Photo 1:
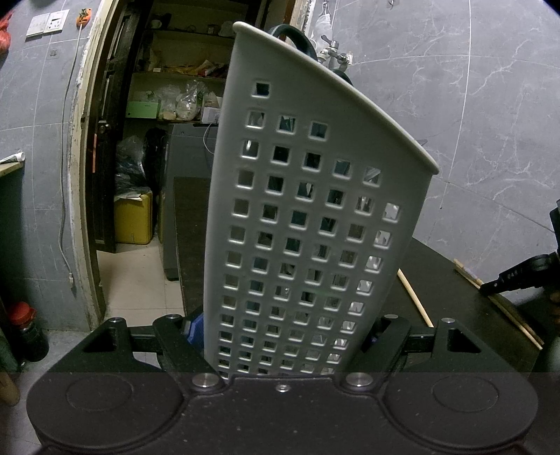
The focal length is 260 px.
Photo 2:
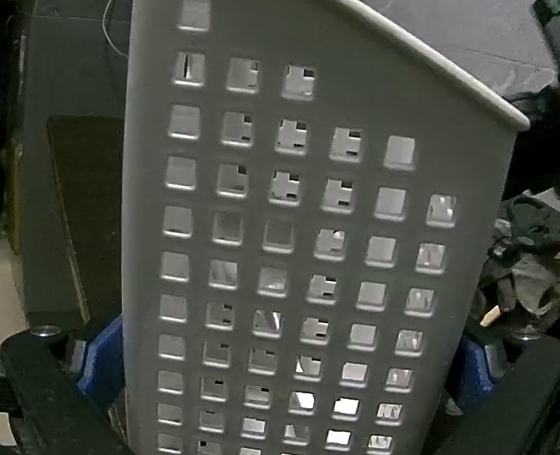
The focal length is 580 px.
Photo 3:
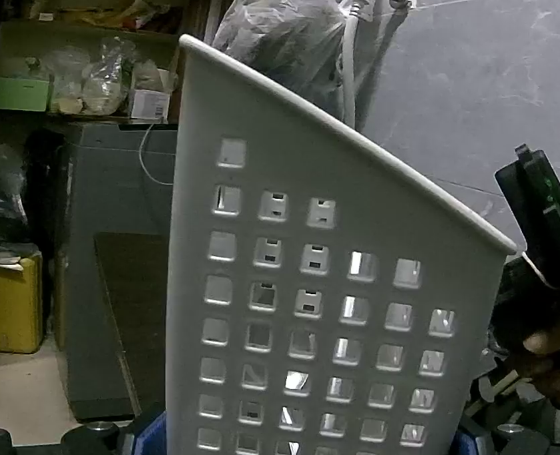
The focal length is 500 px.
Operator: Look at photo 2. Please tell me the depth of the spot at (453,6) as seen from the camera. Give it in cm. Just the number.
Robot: 70.8
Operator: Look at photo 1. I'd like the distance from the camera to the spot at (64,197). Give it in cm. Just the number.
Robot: 67.1
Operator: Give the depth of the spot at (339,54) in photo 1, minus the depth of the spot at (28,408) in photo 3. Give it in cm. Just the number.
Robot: -61.6
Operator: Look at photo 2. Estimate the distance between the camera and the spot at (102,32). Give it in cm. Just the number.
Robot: 115.9
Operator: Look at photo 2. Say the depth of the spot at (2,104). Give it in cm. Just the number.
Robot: 162.0
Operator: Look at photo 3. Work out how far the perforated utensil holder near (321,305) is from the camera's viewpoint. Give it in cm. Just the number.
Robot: 10.5
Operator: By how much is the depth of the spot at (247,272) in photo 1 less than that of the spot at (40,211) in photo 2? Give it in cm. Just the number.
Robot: 119.9
